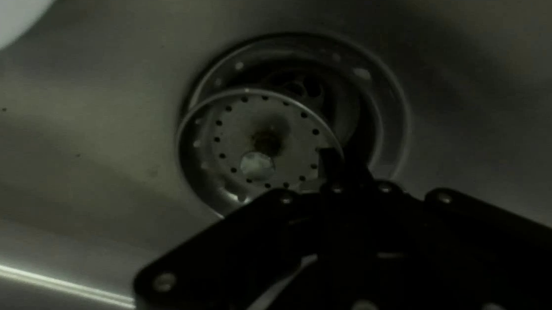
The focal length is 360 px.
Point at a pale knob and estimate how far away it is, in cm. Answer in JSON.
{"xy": [257, 167], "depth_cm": 17.6}
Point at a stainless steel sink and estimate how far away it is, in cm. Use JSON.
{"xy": [101, 102], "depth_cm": 18.5}
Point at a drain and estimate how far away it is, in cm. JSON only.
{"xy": [394, 106], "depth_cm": 17.9}
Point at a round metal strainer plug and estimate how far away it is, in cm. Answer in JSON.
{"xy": [269, 122], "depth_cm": 16.8}
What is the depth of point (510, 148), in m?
0.19
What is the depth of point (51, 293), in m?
0.20
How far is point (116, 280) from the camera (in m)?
0.21
